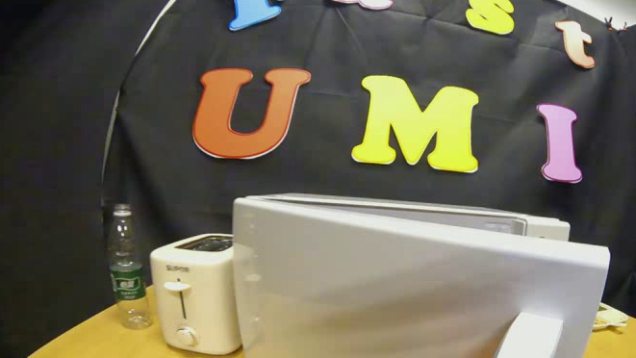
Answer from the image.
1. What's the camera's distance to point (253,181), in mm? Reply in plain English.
The distance between the lens and point (253,181) is 732 mm.
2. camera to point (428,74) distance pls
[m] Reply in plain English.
Looking through the camera, point (428,74) is about 0.766 m away.
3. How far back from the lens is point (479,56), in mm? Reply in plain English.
The camera is separated from point (479,56) by 768 mm.
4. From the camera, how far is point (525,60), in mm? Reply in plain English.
In this image, the depth of point (525,60) is roughly 752 mm.
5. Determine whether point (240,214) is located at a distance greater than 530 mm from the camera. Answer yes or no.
No
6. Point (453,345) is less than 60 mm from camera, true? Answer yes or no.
No
